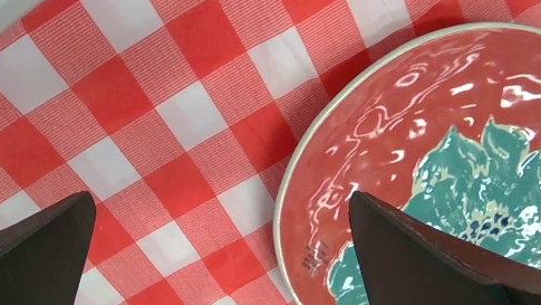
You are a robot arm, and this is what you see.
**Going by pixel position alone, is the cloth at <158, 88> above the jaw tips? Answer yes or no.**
yes

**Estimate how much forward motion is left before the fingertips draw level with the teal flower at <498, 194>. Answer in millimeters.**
73 millimeters

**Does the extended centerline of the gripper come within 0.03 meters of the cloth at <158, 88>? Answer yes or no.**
no

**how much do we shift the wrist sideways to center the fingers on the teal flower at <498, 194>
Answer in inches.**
7.0 inches to the right

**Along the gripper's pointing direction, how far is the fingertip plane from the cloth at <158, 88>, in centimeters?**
8.9 centimeters

